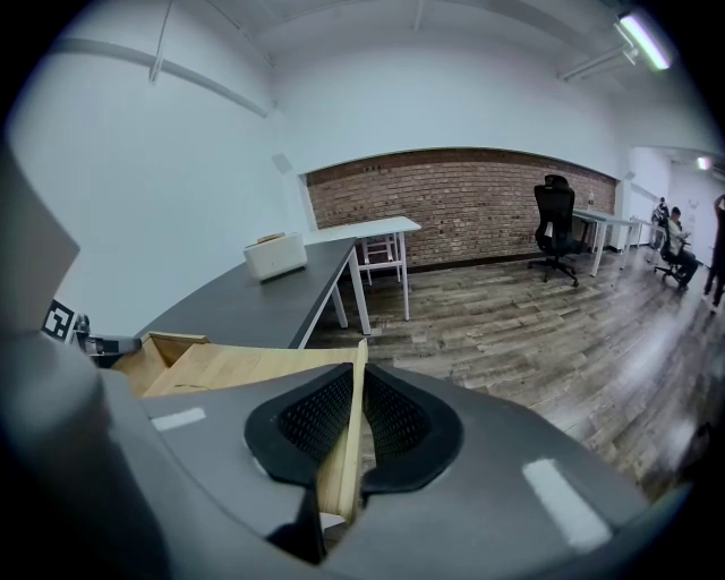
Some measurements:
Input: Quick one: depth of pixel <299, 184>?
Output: 162.1 centimeters
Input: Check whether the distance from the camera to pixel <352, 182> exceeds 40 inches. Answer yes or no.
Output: yes
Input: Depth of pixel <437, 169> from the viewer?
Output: 154.5 centimeters
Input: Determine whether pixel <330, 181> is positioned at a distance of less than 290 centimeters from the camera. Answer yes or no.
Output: yes
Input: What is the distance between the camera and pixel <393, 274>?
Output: 215.3 centimeters
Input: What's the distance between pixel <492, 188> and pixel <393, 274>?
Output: 159.4 centimeters
